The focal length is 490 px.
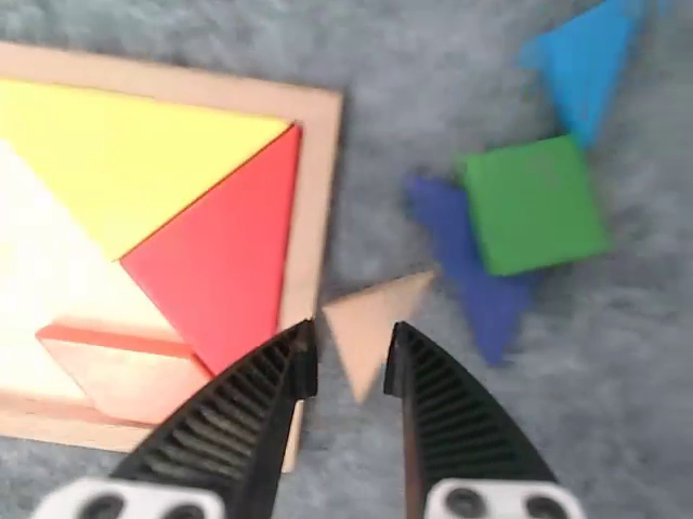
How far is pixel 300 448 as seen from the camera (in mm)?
171

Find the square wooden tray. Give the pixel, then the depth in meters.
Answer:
(322,161), 0.145 meters

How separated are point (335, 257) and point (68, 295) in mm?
88

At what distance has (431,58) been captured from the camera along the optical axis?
147 mm

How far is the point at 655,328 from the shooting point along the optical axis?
6.27 inches

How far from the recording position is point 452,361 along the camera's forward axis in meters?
0.109

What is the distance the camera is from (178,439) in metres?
0.086

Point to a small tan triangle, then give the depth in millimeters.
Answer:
(368, 323), 161 millimeters

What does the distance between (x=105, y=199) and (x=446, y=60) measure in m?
0.110

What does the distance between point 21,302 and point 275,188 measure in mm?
94

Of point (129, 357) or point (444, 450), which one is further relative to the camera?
point (129, 357)

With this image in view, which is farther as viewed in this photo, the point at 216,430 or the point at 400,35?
the point at 400,35

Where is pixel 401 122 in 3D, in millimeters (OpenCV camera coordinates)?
(18, -40, 151)

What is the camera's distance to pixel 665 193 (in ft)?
0.498

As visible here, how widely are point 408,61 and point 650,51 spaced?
0.233ft

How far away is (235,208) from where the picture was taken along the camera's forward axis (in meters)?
0.147

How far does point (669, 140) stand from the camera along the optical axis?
149 mm

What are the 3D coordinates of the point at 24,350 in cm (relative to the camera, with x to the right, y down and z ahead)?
(-10.6, 3.2, 16.5)

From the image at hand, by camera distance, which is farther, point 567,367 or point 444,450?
point 567,367
